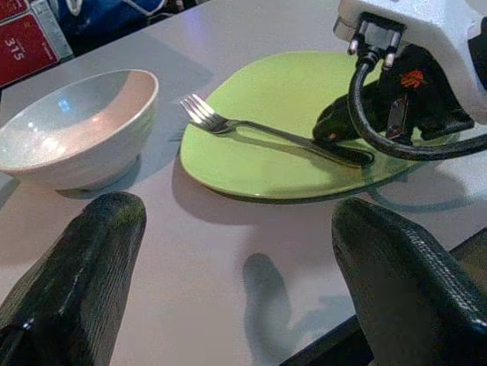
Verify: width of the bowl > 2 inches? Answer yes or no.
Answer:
Yes.
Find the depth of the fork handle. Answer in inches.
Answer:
Roughly 10.1 inches.
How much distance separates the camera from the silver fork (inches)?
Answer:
Roughly 13.6 inches.
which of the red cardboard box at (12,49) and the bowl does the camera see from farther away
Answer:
The red cardboard box.
